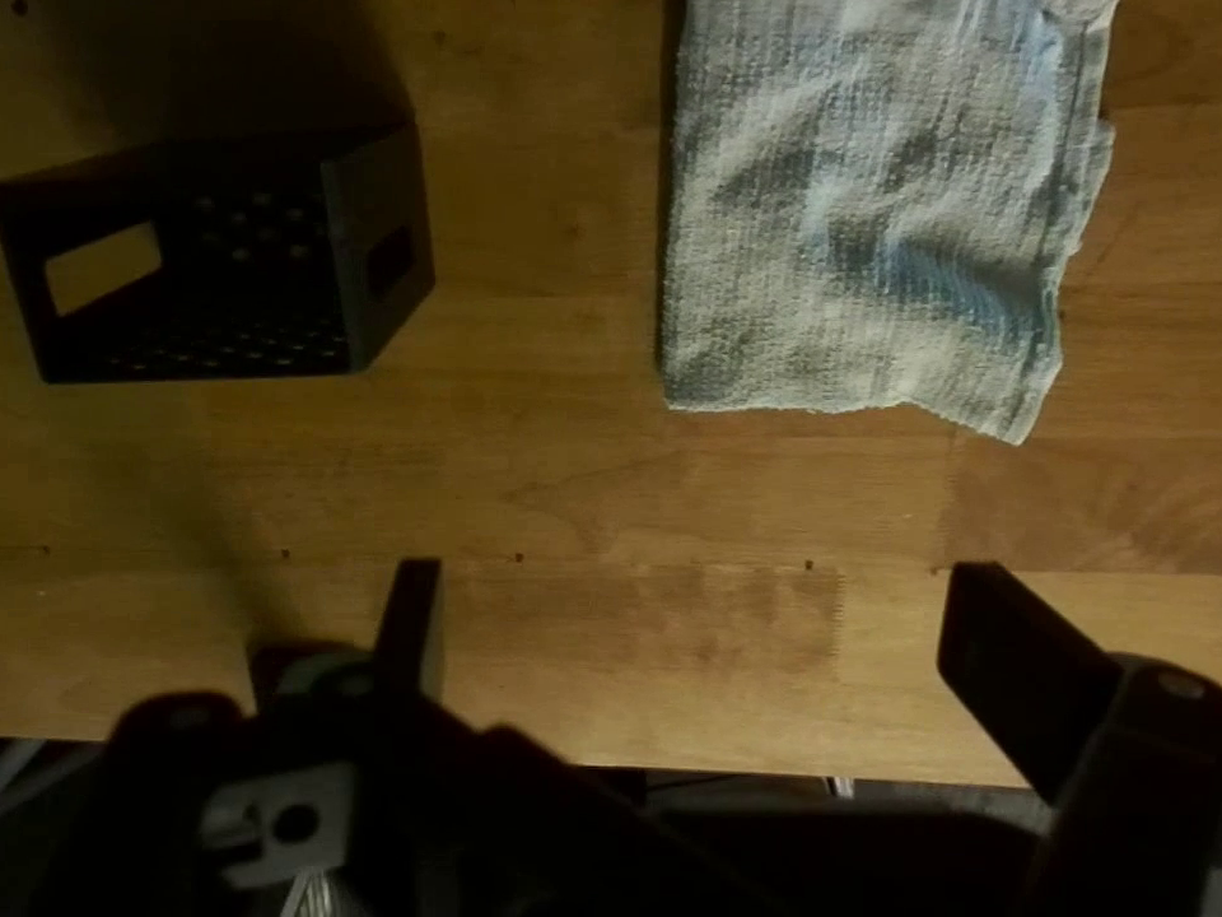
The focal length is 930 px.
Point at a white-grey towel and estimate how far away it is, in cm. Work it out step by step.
Pixel: (892, 138)
Endpoints: (671, 196), (1085, 222)
Span in pixels = sqrt((1085 - 671)^2 + (222 - 196)^2) = 415 px
Real span ≈ 17.7 cm
Distance = focal length * real span / span in pixels = 930 * 17.7 / 415 = 39.7 cm
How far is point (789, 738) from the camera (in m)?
0.570
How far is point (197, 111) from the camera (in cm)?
45.4
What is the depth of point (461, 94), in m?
0.435
